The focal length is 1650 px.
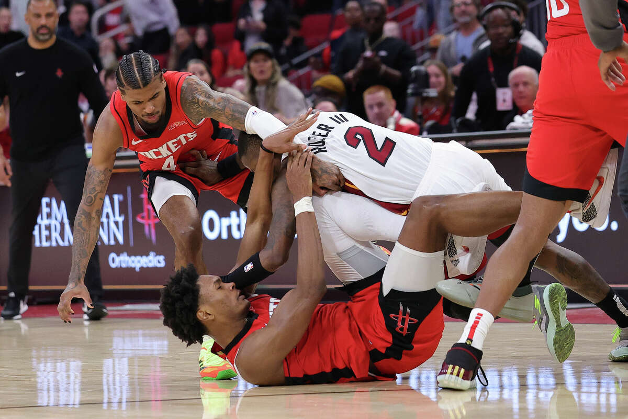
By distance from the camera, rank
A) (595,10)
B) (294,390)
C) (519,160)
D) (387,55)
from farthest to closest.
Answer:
(387,55) > (519,160) > (294,390) > (595,10)

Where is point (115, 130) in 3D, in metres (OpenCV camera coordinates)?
(-1.01, -0.40, 8.45)

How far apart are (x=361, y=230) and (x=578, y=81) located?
1387 millimetres

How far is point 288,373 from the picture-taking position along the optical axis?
21.4 feet

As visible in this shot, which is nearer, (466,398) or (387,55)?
(466,398)

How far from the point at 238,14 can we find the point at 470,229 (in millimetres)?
17315

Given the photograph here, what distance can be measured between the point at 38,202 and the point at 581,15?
28.5 ft

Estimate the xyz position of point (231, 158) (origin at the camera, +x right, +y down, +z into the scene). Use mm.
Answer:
(-453, -279, 9016)

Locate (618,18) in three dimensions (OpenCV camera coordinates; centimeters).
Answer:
(99, -62, 535)

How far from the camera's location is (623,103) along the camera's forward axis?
225 inches

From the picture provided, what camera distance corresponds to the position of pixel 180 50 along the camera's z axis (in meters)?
22.4

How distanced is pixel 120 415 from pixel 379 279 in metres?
1.69

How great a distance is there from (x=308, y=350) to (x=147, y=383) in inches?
31.8

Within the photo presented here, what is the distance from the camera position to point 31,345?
10195 mm

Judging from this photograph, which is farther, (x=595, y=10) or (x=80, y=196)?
(x=80, y=196)

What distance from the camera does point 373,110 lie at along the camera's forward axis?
14.7 m

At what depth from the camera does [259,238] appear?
296 inches

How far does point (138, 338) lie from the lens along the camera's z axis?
10742 mm

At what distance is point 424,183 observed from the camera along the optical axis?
710 cm

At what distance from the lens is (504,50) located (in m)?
14.0

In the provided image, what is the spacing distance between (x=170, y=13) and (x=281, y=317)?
58.7 ft

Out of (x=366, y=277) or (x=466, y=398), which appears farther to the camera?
(x=366, y=277)

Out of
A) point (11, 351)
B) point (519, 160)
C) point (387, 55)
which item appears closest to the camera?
point (11, 351)
